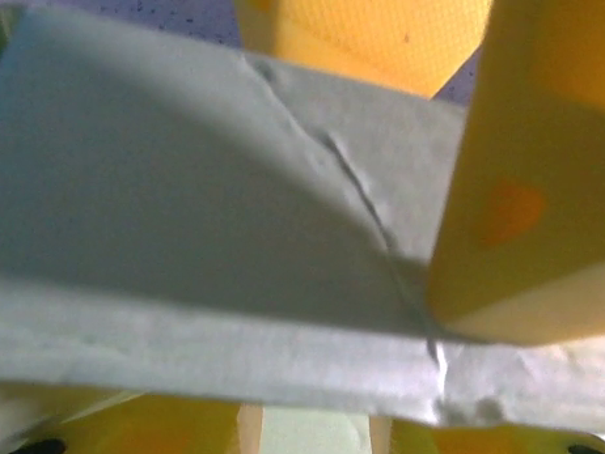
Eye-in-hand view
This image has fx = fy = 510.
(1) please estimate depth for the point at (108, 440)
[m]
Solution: 0.07 m
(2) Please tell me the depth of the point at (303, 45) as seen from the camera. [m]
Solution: 0.07 m
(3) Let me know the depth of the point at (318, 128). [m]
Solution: 0.05 m
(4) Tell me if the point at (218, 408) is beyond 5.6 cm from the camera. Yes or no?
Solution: Yes
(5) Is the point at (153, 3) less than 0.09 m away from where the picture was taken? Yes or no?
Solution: No
